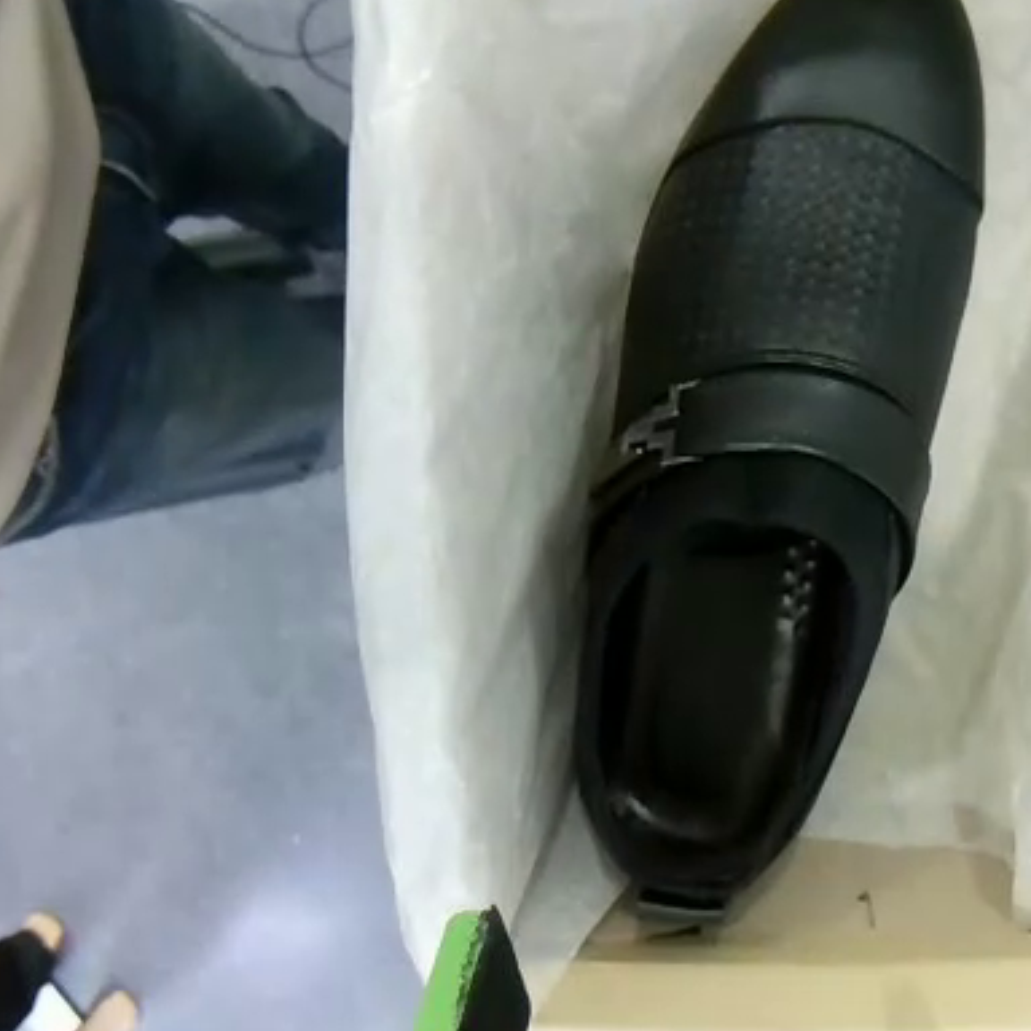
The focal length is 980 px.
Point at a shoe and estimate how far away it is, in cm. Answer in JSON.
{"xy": [771, 449], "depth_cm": 20.5}
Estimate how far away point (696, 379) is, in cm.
21.7
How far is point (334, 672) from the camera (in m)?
1.34
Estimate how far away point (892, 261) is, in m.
0.21
